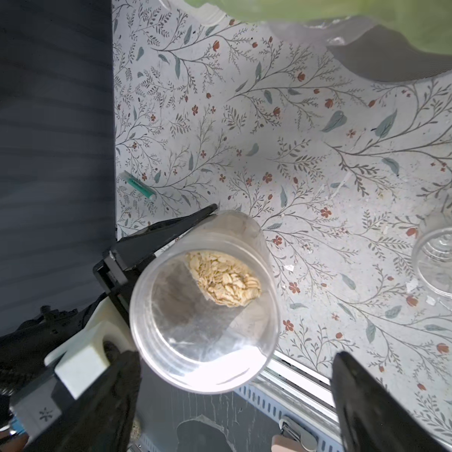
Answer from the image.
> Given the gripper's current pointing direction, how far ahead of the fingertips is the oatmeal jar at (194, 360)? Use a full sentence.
Ignoring sideways offset, the oatmeal jar at (194, 360) is ahead of the fingertips along the tool axis by 0.015 meters.
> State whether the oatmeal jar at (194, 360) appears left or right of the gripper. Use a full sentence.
Horizontally, the oatmeal jar at (194, 360) is offset from the gripper to the left.
